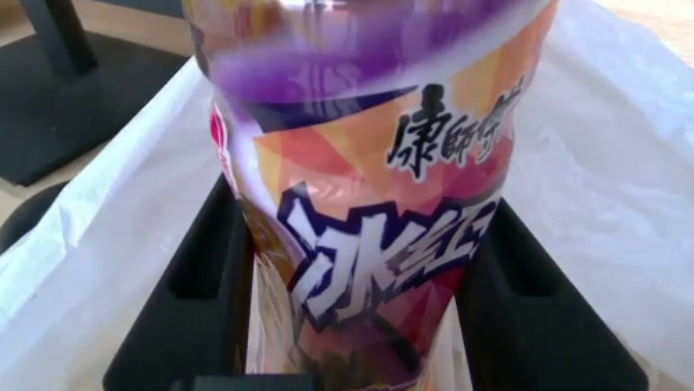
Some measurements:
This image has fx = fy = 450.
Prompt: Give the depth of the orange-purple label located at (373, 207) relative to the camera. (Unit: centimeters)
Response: roughly 7.2 cm

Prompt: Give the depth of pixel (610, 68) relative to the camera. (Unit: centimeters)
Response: roughly 29.5 cm

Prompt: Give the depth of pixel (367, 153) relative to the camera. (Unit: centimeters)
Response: roughly 6.6 cm

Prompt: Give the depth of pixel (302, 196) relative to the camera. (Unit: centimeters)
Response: roughly 7.2 cm

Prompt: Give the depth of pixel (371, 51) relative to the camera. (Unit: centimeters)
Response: roughly 5.6 cm

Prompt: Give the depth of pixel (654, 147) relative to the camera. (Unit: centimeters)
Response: roughly 27.2 cm

